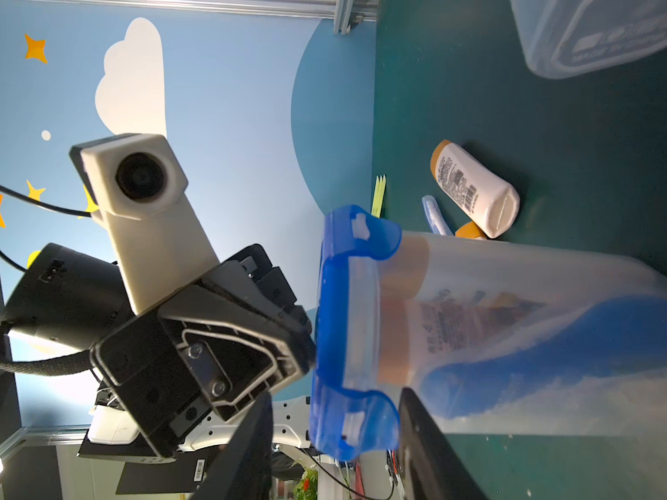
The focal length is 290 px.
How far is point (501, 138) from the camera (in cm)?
22.9
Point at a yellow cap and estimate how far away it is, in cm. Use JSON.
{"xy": [433, 162], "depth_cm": 30.0}
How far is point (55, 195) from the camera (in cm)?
70.0
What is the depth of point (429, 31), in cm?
36.1
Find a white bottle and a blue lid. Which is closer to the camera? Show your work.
White bottle: at (486, 196), depth ≈ 21.0 cm
Blue lid: at (358, 414), depth ≈ 9.5 cm
Compare the depths: 9.5 < 21.0
Answer: blue lid
